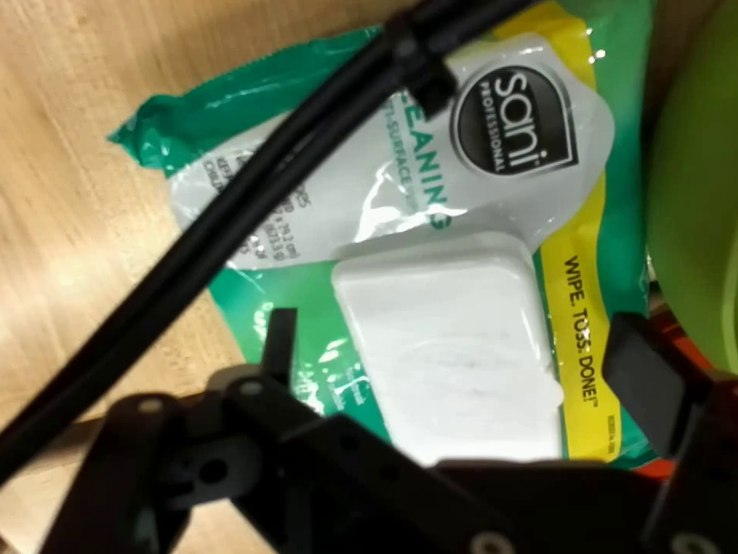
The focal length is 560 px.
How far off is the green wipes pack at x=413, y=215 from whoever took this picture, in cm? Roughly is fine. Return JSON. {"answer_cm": 17}
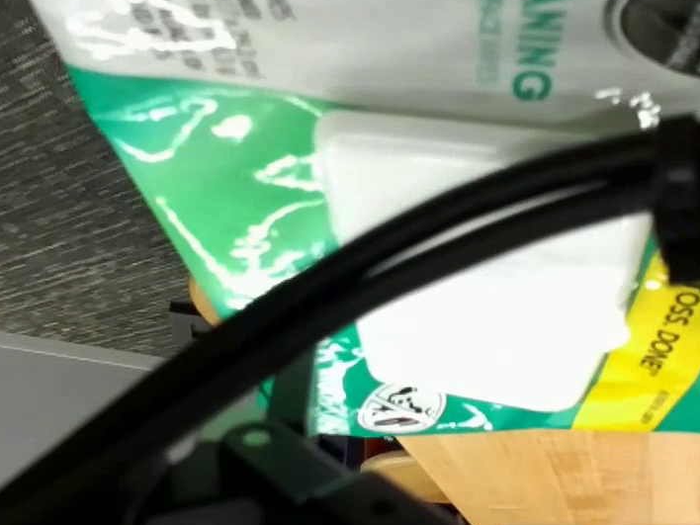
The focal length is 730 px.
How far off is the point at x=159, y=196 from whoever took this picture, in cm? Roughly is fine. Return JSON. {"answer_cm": 16}
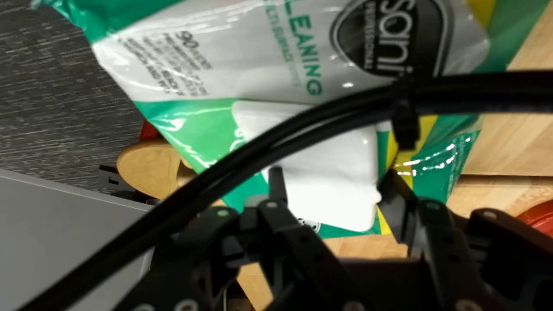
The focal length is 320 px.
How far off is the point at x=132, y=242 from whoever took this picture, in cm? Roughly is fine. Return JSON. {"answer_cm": 11}
